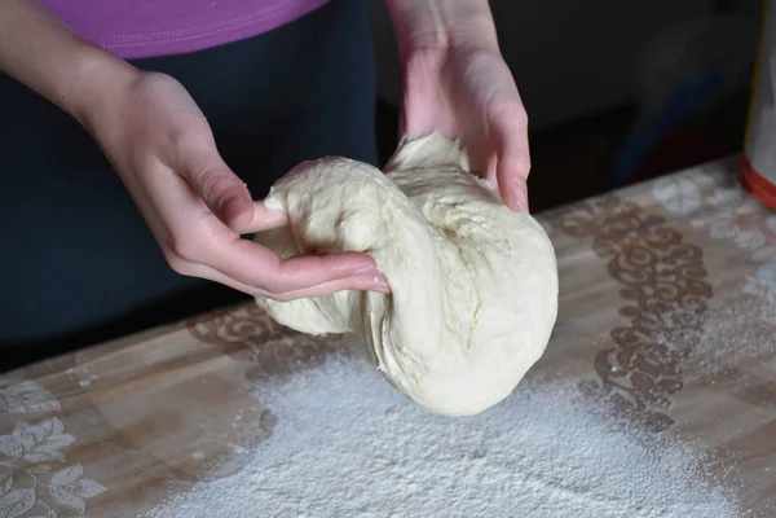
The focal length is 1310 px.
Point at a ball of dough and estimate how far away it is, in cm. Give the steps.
Position in the image: (427, 271)
Opposite edges: (298, 167), (533, 361)
Apparent size = √((533 − 298)² + (361 − 167)²) = 305 px
Physical size ≈ 21.0 cm
Depth = focal length × physical size / apparent size = 1310 × 21.0 / 305 = 90.2 cm
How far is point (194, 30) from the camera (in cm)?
103.7
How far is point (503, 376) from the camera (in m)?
0.914
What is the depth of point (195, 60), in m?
1.063
